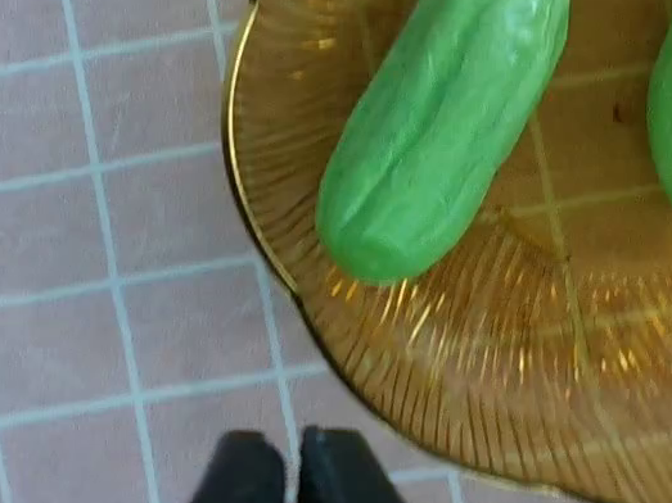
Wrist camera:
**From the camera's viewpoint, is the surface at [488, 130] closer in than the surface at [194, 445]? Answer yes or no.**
Yes.

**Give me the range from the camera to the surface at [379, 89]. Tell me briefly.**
Depth: 33.3 centimetres.

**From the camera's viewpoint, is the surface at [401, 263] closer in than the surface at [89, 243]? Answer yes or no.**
Yes.

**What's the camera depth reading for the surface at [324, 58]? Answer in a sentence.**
It's 36.2 centimetres away.

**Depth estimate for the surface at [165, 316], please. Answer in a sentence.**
The camera is 37.6 centimetres from the surface at [165, 316].

